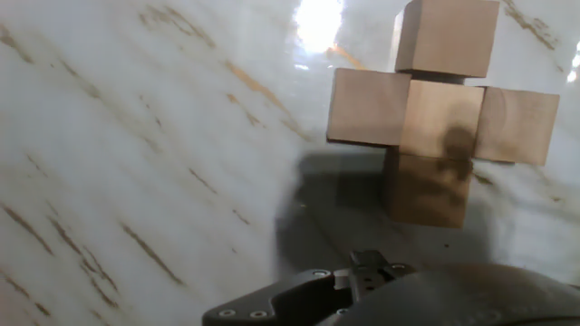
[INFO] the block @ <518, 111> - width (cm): 5.7
